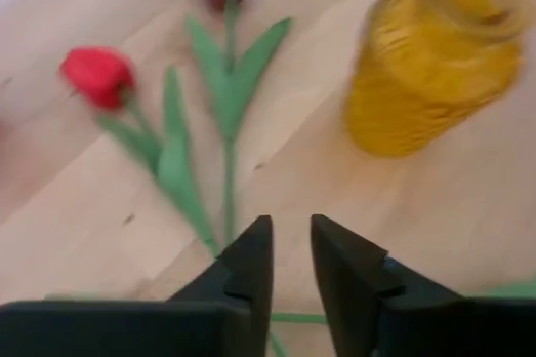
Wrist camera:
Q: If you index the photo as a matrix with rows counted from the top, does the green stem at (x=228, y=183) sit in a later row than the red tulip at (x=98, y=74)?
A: yes
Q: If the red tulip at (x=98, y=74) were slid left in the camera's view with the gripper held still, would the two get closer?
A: no
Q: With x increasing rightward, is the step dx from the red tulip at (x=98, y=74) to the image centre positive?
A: yes
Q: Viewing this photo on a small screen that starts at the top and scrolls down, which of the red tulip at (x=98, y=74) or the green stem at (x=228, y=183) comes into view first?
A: the red tulip
